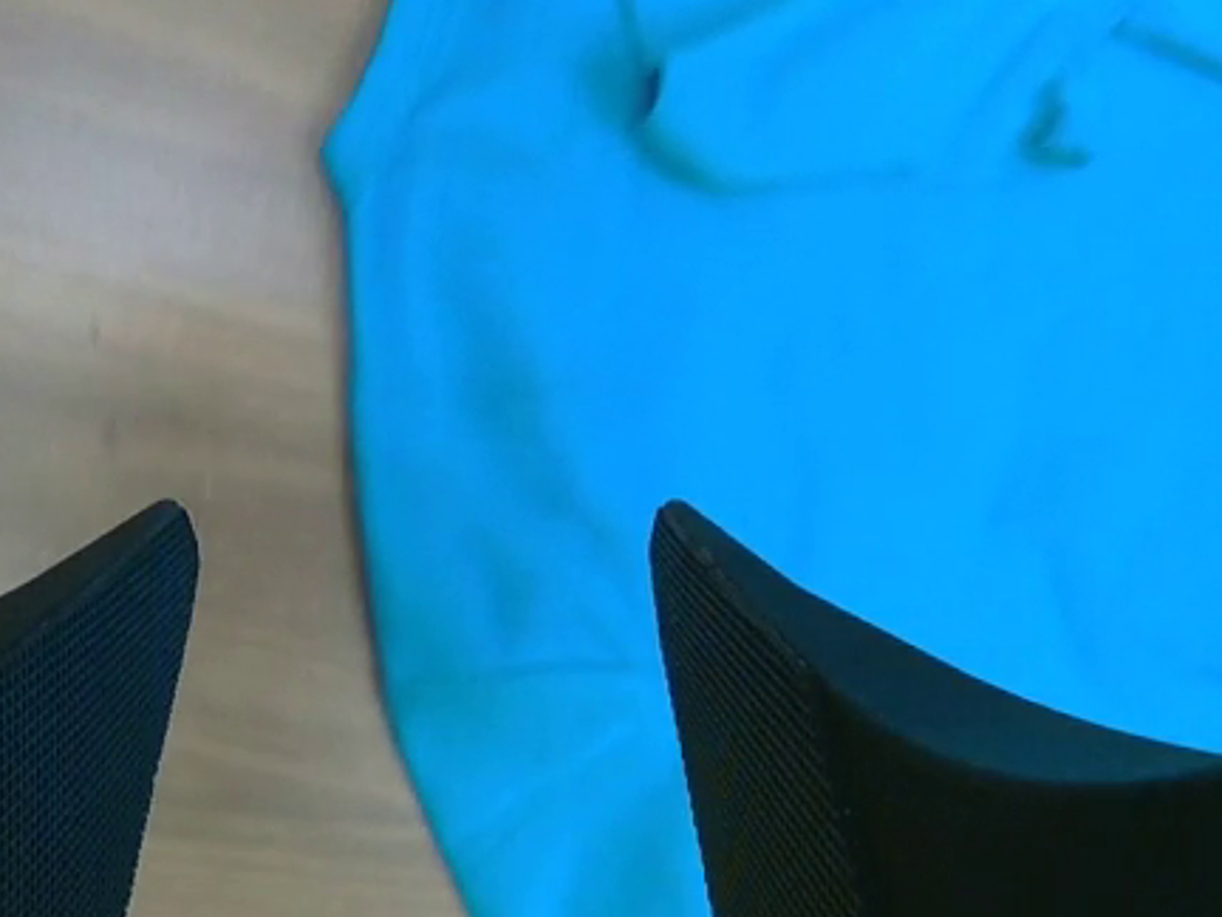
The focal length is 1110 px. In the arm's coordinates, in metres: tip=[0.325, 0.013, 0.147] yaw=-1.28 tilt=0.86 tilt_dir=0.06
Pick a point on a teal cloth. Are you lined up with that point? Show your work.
Teal cloth: at (847, 134)
Where the gripper would land if lowered vertically: (298, 439)
Offset right in the image ≈ 0.148 m
Offset up in the image ≈ 0.081 m
Image right, in the arm's axes = (cos(yaw), sin(yaw)) = (cos(-1.28), sin(-1.28)) = (0.287, -0.958)
Image up, in the arm's axes = (-sin(yaw), cos(yaw)) = (0.958, 0.287)
Move = offset right × image right + offset up × image up = 0.148 × (0.287, -0.958) + 0.081 × (0.958, 0.287) = (0.120, -0.119) m
New position = tip + move = (0.325, 0.013) + (0.120, -0.119) = (0.445, -0.106) m
Length of the move = √(0.120² + (-0.119)²) = 0.169 m
Lined up (within 0.02 m)? 0.169 ≥ 0.02, so no
